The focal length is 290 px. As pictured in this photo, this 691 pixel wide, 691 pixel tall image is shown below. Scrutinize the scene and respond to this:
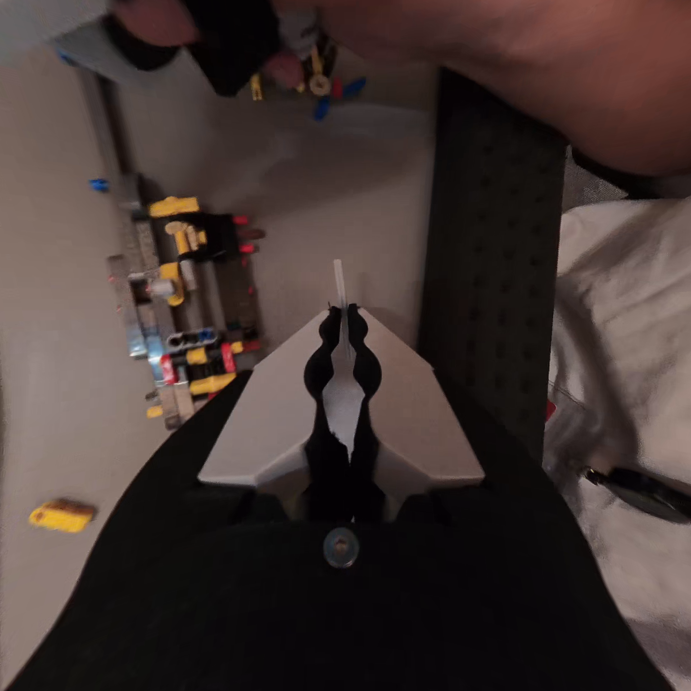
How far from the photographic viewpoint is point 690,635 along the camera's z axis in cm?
16.7

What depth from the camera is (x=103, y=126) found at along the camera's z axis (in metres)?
0.145

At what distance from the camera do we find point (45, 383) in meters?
0.148

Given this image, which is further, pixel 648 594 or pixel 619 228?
pixel 619 228

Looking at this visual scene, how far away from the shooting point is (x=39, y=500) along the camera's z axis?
0.148m

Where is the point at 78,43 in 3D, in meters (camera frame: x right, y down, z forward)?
(-0.070, -0.080, 0.076)

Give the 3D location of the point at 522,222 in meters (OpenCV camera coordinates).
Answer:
(0.119, -0.083, 0.195)

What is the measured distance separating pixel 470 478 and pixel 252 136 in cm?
20.4

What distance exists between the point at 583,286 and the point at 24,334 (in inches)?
13.86

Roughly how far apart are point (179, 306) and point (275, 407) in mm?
115

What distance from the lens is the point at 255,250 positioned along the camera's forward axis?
6.80 inches

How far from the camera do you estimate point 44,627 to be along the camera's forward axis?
149mm

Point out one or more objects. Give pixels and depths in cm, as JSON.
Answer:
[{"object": "black foam mat", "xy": [493, 243], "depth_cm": 19.0}, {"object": "thin light grey axle", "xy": [338, 278], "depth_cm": 14.7}]

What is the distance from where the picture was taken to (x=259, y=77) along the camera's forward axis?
169 millimetres

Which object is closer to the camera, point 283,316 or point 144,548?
point 144,548

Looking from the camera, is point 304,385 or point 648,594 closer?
point 304,385

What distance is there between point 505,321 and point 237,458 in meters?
0.186

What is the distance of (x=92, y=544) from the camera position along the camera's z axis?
15.4 cm
